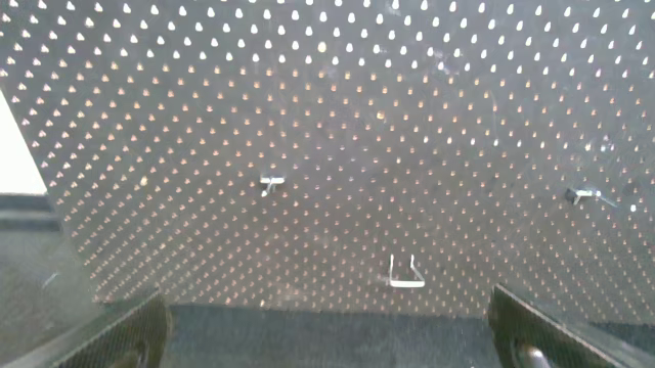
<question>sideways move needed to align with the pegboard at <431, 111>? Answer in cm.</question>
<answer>right: 9.6</answer>
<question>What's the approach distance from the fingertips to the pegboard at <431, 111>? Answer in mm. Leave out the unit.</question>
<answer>276</answer>
